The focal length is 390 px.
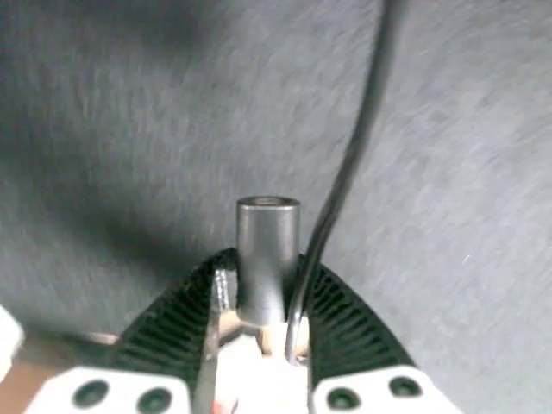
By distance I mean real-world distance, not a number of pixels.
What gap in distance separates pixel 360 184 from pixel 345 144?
0.024m

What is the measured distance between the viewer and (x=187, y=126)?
184mm

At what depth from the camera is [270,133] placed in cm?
18.4

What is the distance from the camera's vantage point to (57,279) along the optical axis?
24.1 cm

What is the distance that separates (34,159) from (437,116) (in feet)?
0.643

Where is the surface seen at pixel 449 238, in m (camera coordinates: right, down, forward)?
(0.090, 0.017, 0.213)

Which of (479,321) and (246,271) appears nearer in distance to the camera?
(246,271)

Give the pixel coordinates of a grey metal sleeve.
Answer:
(267,254)

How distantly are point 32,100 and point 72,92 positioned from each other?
0.021 m

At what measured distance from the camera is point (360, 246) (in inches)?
8.61

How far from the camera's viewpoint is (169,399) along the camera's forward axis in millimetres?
72

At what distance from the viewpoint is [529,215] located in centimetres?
20.3

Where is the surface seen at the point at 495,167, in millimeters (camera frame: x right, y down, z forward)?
(101, -19, 189)

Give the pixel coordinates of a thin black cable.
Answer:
(353,146)

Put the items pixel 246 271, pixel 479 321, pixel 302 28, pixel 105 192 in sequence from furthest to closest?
pixel 479 321 > pixel 105 192 > pixel 302 28 > pixel 246 271

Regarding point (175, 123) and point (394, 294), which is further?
point (394, 294)

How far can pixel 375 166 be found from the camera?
0.627 feet

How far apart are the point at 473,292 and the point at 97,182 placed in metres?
0.223

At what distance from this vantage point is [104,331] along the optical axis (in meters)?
0.266
